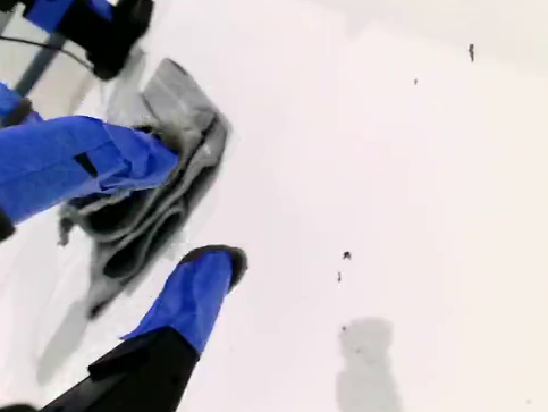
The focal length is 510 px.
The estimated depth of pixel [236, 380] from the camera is 8.4 in.
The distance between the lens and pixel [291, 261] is 8.5 in.
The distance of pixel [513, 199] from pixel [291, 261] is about 3.6 in.
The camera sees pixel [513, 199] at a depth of 6.0 in.
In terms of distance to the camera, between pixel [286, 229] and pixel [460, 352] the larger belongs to pixel [286, 229].
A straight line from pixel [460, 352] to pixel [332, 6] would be 7.3 in long.
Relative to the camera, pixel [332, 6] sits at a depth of 10.3 in.
